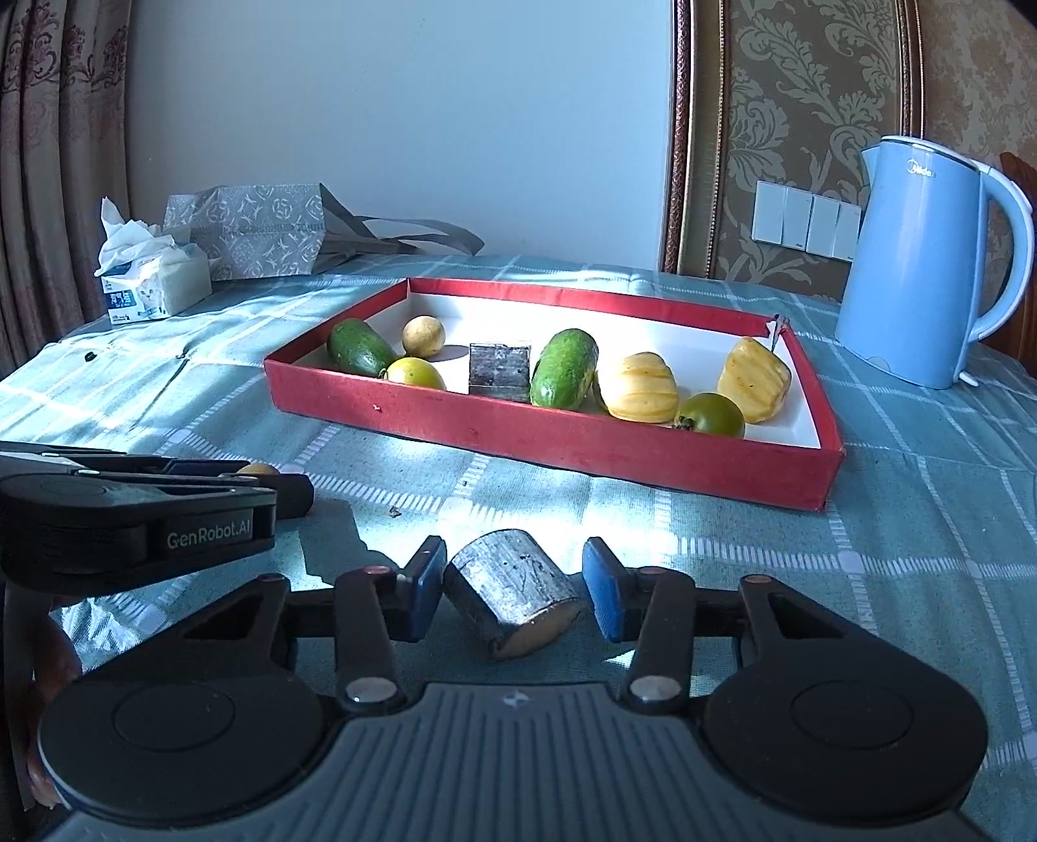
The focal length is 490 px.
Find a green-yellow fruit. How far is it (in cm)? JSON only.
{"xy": [412, 372], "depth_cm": 24.2}
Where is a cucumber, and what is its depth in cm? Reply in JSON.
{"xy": [563, 372], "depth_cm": 25.4}
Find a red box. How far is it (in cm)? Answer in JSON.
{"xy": [790, 471], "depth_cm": 18.8}
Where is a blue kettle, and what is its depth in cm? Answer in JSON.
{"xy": [908, 317], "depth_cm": 32.6}
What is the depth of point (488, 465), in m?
0.233
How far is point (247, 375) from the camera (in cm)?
31.3
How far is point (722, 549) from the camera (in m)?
0.185
